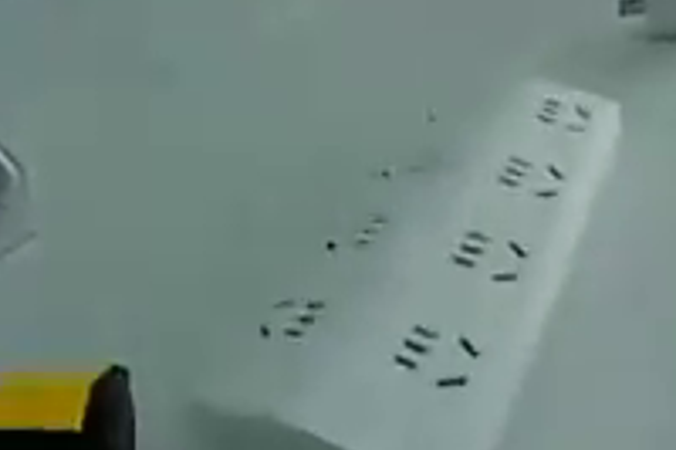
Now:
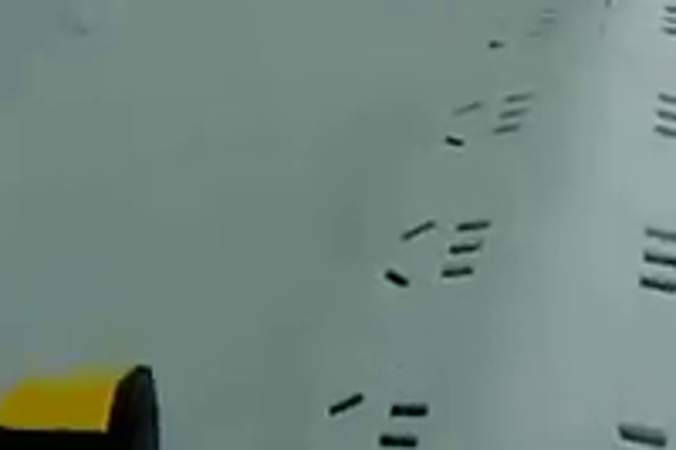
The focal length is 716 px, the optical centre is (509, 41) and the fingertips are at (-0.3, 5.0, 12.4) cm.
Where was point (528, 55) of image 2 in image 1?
[448, 127]
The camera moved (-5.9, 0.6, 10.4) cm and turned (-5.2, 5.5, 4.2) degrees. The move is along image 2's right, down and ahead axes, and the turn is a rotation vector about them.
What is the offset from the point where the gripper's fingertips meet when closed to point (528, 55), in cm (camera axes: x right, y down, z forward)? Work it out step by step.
Match in image 1: (448, 127)
Lens distortion: small
Corrected for the turn = (448, 127) rotated by (5.2, -5.5, -4.2) degrees = (383, 69)
Disparity in x = 383 − 528 = -145 px
Pixels from centre = 383 − 509 = -126 px
Depth = (focal length × move right − pixels from centre × move ahead) / disparity = (716 × (-5.9) − (-126) × 10.4) / (-145) = (-4224.4 − (-1310.4)) / (-145) = -2914 / (-145) = 20.1 cm
Right of the camera = (x − centre x) × depth / focal length = (528 − 509) × 20.1 / 716 = 0.5 cm
Down from the camera = (y − centre y) × depth / focal length = (55 − 41) × 20.1 / 716 = 0.4 cm
Offset = (right, down, depth) − fingertips = (0.5, 0.4, 20.1) − (-0.3, 5.0, 12.4) = (0.8, -4.6, 7.7) cm
Is that point where the fingertips would close? no
